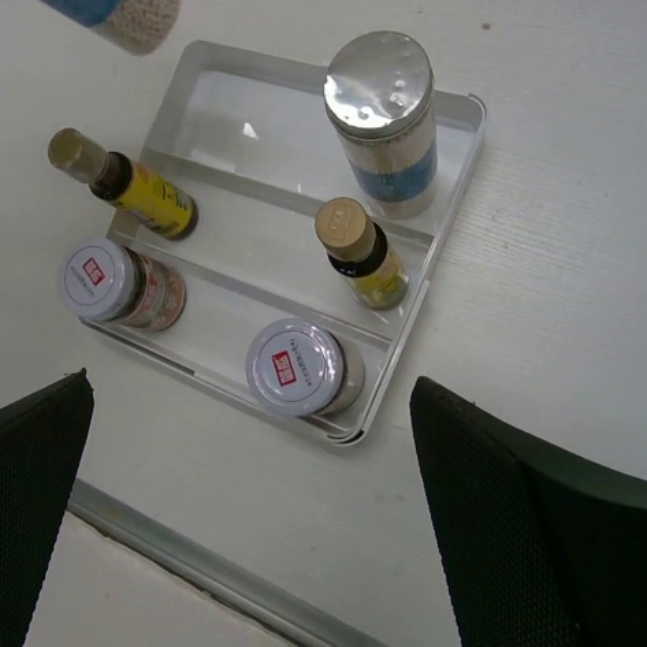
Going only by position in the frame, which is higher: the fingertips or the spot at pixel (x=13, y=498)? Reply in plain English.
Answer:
The fingertips are higher in the frame.
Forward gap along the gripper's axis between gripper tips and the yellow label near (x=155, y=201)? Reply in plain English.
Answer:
25.6 centimetres forward.
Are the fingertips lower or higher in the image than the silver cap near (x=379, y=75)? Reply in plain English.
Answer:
The fingertips are lower in the image.
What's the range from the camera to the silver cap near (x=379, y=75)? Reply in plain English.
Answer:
About 28.2 centimetres from the camera.
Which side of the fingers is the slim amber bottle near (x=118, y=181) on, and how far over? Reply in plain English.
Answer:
About 10.5 centimetres to the left.
